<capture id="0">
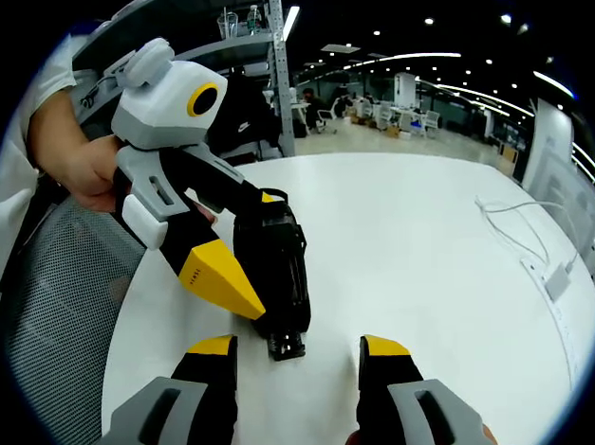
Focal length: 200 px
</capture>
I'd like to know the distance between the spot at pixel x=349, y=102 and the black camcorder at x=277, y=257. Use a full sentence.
The vector from the spot at pixel x=349, y=102 to the black camcorder at x=277, y=257 has a length of 504.1 cm.
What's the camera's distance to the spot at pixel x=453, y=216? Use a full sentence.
The distance from the camera to the spot at pixel x=453, y=216 comes out to 25.7 cm.
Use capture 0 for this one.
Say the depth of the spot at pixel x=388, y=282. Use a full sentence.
The distance between the lens and the spot at pixel x=388, y=282 is 17.7 cm.
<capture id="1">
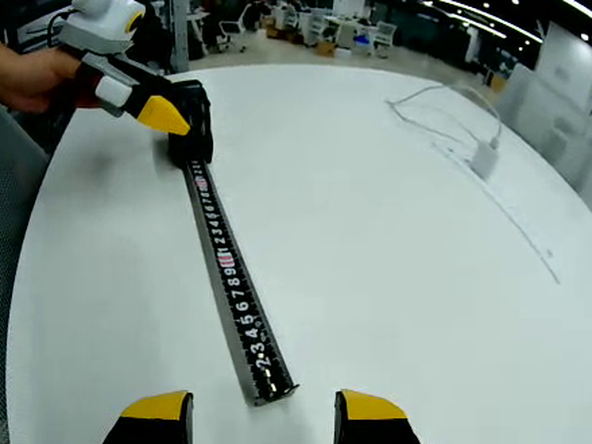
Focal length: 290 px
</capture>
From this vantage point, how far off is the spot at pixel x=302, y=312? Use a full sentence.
The spot at pixel x=302, y=312 appears at a camera distance of 19.1 cm.
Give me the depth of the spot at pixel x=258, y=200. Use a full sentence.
The spot at pixel x=258, y=200 sits 26.3 cm from the camera.
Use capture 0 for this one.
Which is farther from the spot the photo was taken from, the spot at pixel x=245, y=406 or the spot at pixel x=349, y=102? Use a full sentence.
Depth comparison of the spot at pixel x=245, y=406 and the spot at pixel x=349, y=102: the farther is the spot at pixel x=349, y=102.
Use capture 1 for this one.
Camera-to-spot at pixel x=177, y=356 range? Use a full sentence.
Measured from the camera, the spot at pixel x=177, y=356 is 15.3 cm away.
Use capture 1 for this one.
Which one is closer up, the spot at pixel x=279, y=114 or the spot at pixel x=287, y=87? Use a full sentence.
Out of the spot at pixel x=279, y=114 and the spot at pixel x=287, y=87, closest to the camera is the spot at pixel x=279, y=114.
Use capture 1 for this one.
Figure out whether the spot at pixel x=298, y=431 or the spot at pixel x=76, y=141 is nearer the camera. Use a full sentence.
When the spot at pixel x=76, y=141 and the spot at pixel x=298, y=431 are compared by distance to the camera, the closer is the spot at pixel x=298, y=431.
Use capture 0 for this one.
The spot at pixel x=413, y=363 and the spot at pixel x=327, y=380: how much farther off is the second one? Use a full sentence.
Relative to the camera, the spot at pixel x=327, y=380 is deeper than the spot at pixel x=413, y=363 by 4.6 cm.
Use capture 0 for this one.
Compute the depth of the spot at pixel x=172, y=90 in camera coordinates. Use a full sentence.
The spot at pixel x=172, y=90 is at a depth of 7.6 cm.
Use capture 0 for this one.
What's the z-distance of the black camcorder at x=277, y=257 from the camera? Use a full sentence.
Looking through the camera, the black camcorder at x=277, y=257 is about 12.1 cm away.
